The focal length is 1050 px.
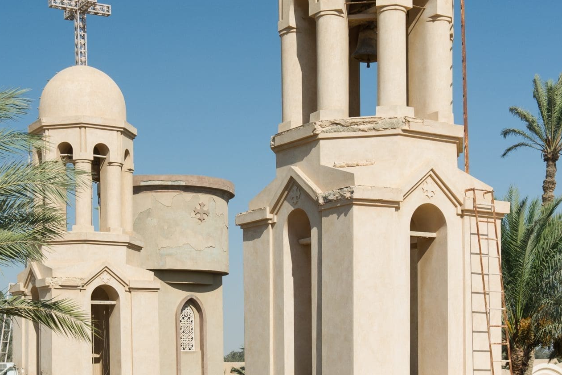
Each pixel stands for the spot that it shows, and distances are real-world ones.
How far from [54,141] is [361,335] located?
42.8 ft

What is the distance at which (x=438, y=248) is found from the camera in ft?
44.2

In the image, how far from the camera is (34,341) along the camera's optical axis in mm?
23882

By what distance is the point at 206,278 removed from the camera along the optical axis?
27.7 m

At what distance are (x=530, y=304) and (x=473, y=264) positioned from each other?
10.4 meters

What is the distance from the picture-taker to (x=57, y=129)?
23.7 m

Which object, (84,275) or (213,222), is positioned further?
(213,222)

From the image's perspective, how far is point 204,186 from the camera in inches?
1081

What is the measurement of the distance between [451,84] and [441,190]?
1706 millimetres

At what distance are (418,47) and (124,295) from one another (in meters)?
11.4

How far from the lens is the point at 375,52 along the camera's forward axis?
14663mm

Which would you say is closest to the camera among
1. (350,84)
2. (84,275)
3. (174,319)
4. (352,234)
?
(352,234)

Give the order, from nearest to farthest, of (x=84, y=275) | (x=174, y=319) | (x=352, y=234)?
(x=352, y=234)
(x=84, y=275)
(x=174, y=319)

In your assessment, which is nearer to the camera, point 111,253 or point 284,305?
point 284,305

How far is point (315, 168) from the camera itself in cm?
1353

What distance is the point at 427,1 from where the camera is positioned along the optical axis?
1424 cm

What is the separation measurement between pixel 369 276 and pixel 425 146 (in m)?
2.03

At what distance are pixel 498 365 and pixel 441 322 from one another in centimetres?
98

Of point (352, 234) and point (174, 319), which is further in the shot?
point (174, 319)

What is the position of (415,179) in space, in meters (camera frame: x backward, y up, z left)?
(-13.19, 0.10, -1.69)

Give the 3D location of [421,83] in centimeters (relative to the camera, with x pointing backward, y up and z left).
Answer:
(-1415, 140, -190)

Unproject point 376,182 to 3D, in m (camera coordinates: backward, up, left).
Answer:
(-13.02, 0.06, -1.19)

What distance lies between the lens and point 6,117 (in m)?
12.8
